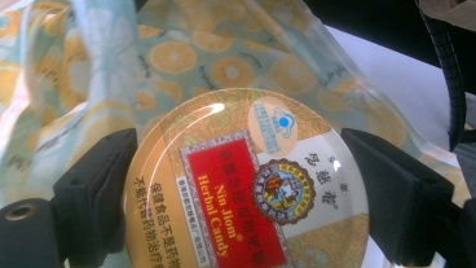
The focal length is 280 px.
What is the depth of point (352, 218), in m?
0.070
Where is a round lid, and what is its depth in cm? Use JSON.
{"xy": [246, 197], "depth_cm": 6.9}
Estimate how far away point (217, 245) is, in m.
0.067
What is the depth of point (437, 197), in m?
0.063
